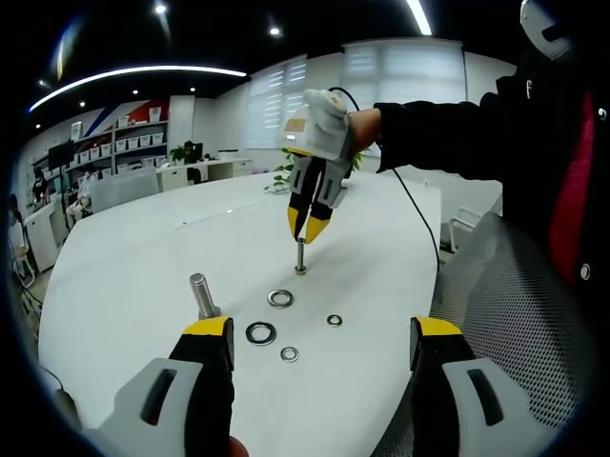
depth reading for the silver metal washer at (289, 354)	7.2 in
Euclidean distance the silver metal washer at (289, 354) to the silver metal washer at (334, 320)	2.9 in
